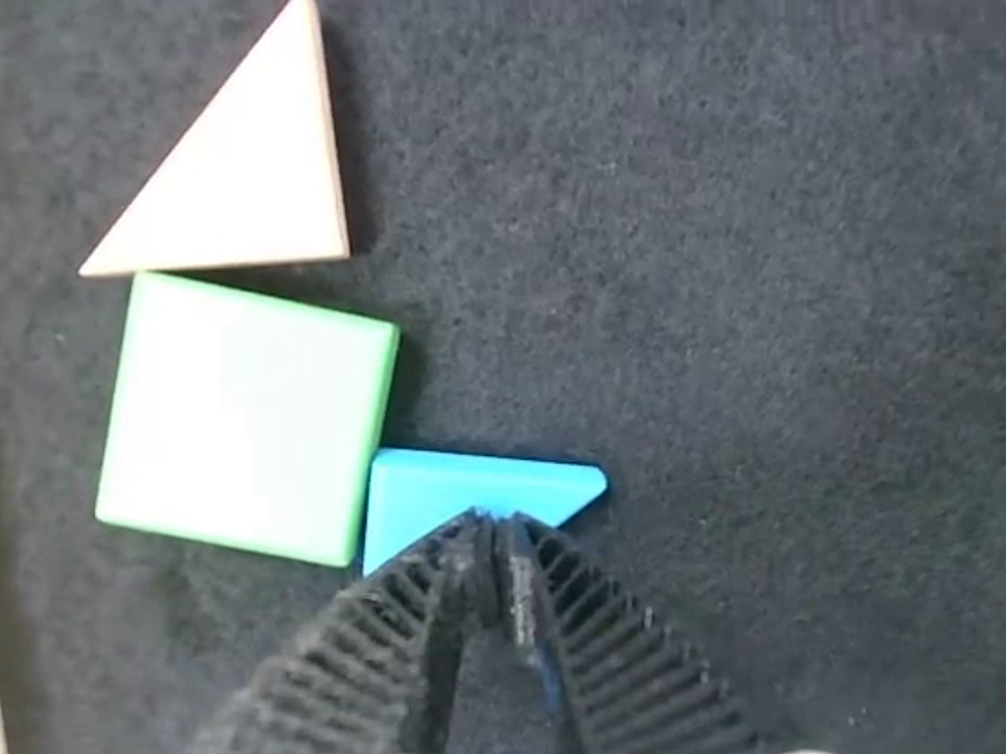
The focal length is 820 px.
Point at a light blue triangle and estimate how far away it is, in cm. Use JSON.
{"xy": [464, 497], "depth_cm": 12.6}
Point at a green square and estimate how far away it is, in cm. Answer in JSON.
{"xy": [247, 415], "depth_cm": 11.8}
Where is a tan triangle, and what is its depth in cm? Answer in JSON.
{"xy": [243, 174], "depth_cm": 11.7}
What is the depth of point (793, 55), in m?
0.126
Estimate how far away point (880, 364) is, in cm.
13.3
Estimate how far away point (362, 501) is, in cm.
12.3
